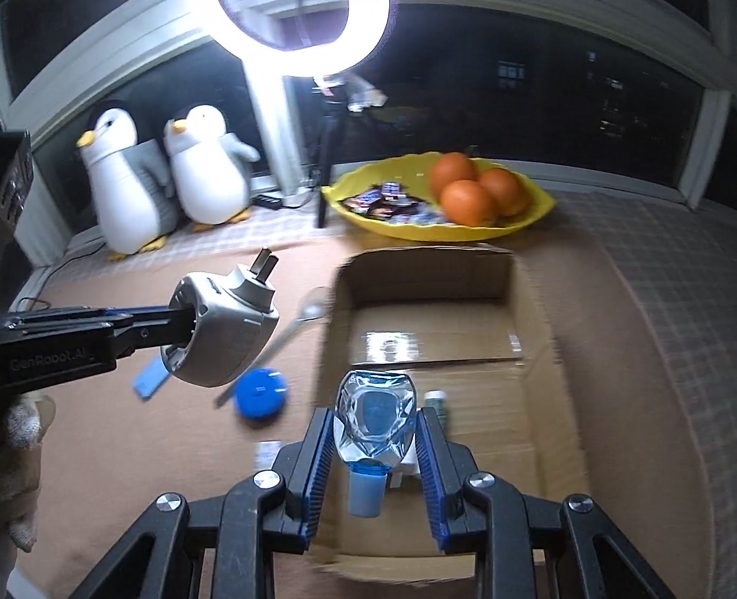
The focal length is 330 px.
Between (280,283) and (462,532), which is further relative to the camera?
(280,283)

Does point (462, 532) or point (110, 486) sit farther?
point (110, 486)

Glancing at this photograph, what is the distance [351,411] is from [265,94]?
495 mm

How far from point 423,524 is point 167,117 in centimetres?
69.2

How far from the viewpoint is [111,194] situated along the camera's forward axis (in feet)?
1.38

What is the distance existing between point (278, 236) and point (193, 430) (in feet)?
0.96

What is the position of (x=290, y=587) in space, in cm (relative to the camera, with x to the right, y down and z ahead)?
(-5.9, 20.6, 16.7)

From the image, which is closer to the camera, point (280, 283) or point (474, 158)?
point (280, 283)

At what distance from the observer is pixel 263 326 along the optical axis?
16.5 cm

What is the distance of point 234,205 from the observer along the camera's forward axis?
49.0 centimetres

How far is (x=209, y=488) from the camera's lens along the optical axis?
0.23m

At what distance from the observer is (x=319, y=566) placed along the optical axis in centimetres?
13.3

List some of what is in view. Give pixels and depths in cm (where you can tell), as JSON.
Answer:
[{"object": "blue round lid", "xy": [259, 392], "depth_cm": 27.4}, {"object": "box", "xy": [548, 389], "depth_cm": 21.5}, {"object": "small tube", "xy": [436, 403]}]

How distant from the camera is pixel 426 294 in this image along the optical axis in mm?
333

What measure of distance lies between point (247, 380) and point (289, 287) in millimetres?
131

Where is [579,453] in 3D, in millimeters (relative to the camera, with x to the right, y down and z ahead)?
(133, 93, 160)

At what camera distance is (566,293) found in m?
0.33

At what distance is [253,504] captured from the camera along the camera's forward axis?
0.07 meters
